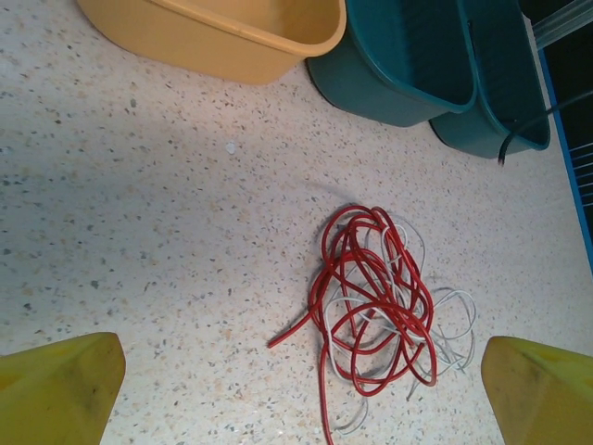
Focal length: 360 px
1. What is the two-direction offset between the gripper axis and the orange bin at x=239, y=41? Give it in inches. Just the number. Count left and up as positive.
+1.4, +2.8
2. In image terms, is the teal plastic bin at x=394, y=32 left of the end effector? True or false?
false
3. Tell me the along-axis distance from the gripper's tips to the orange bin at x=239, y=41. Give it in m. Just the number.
0.151
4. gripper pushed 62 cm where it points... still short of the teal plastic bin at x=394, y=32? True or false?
false
